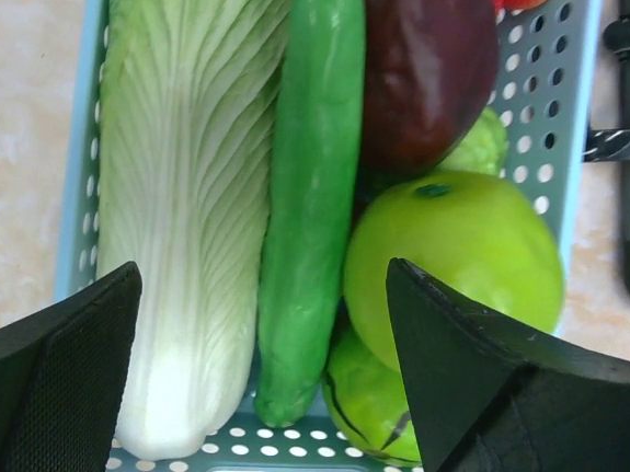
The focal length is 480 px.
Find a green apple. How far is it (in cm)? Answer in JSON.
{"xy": [454, 220], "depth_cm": 15.5}
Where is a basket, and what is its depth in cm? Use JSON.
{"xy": [540, 99], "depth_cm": 22.3}
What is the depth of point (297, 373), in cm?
21.7
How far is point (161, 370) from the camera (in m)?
0.180
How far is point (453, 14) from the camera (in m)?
0.149
